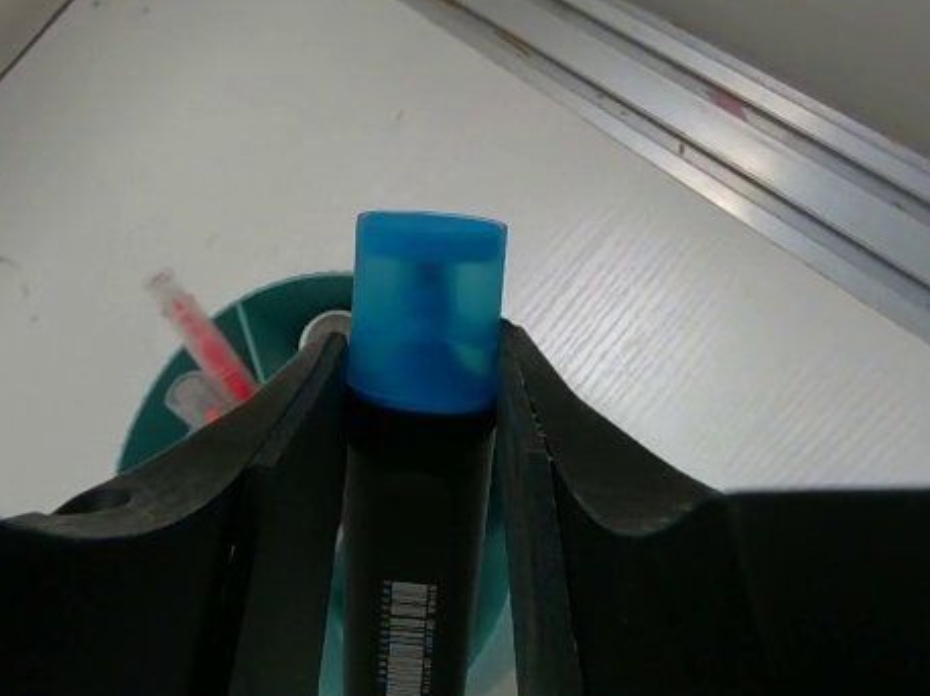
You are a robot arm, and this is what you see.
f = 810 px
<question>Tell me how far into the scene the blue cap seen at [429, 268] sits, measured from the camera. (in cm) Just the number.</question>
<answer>12.8</answer>
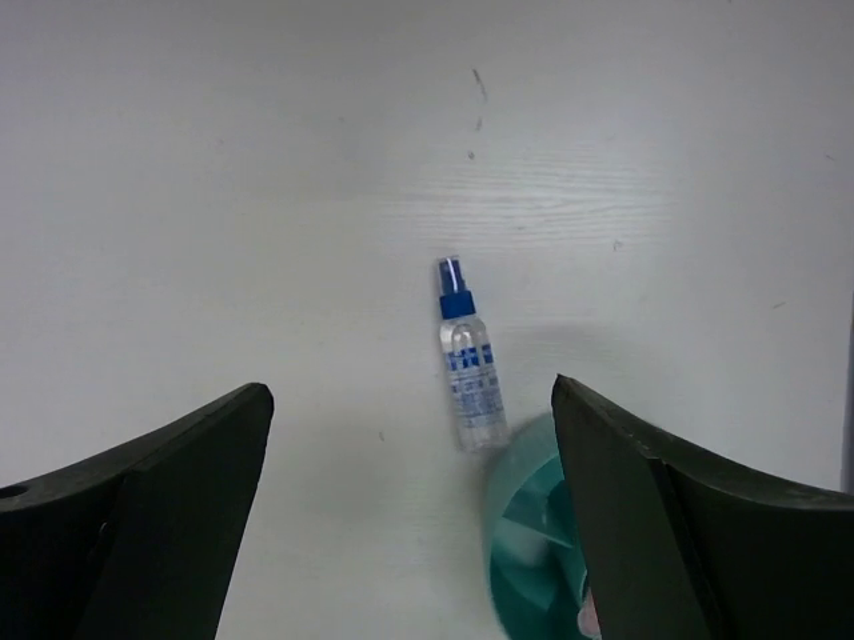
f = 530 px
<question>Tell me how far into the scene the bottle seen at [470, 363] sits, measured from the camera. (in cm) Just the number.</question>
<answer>36.8</answer>
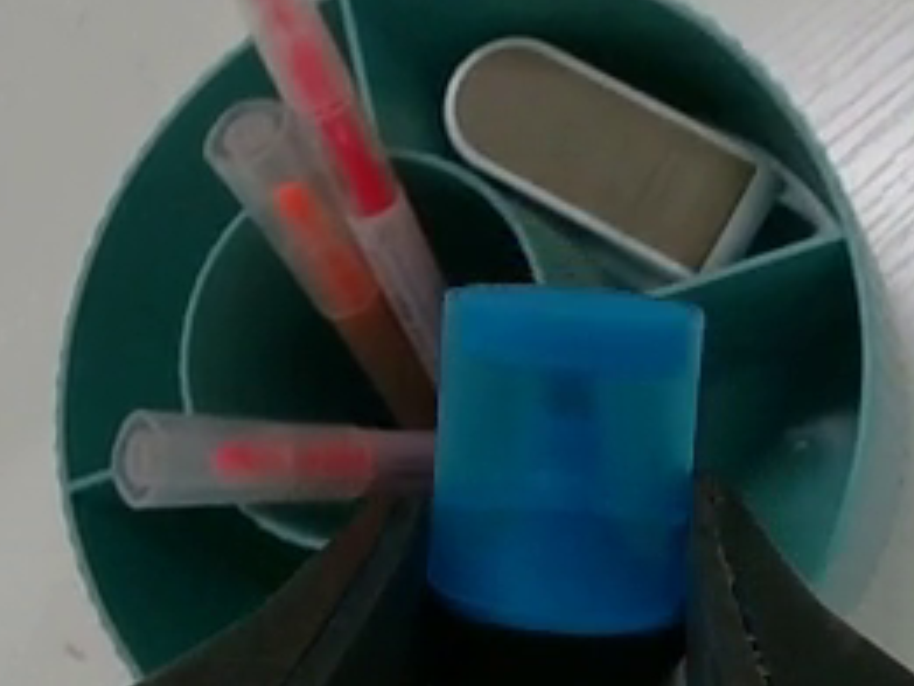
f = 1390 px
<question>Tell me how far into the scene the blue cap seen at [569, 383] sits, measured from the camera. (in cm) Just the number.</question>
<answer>12.9</answer>
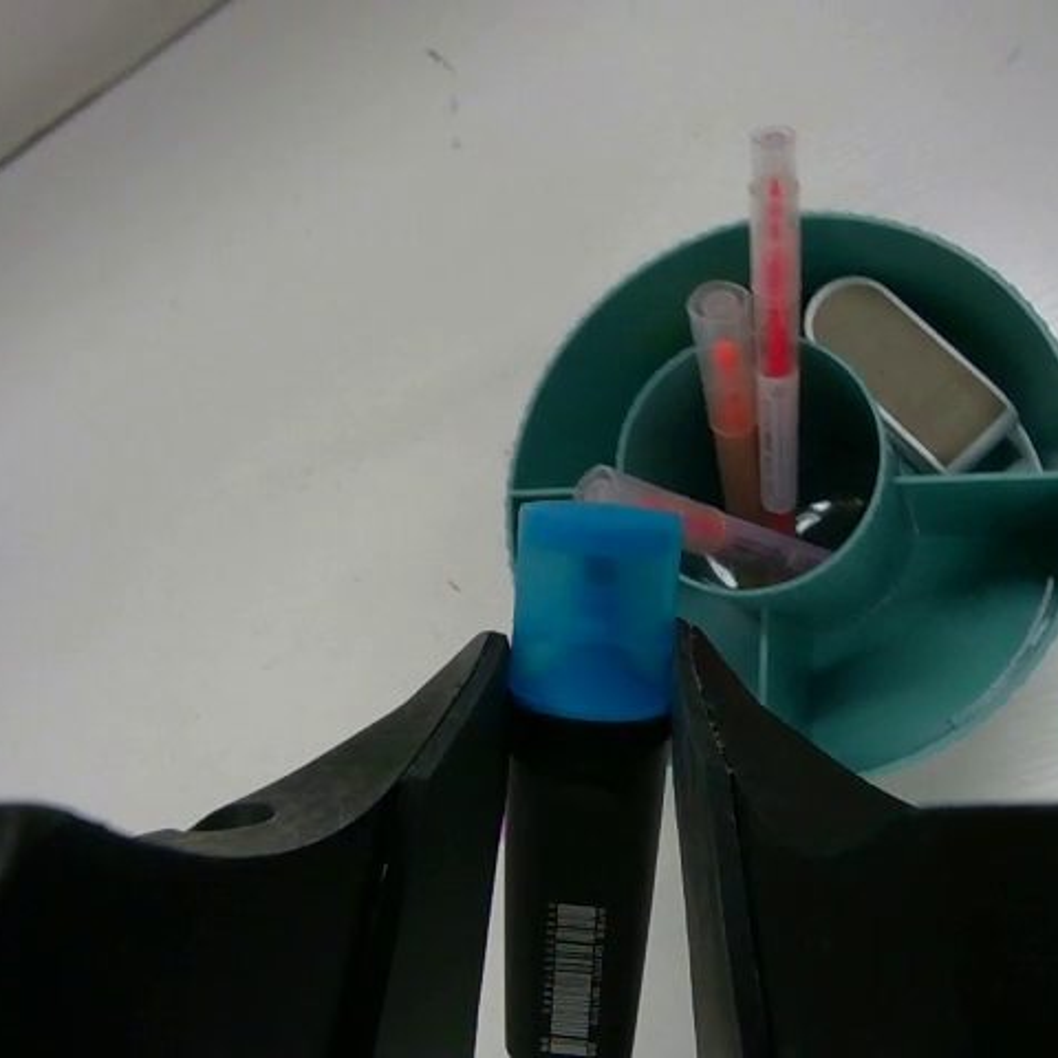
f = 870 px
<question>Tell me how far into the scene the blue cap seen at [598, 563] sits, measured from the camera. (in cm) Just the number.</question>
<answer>12.8</answer>
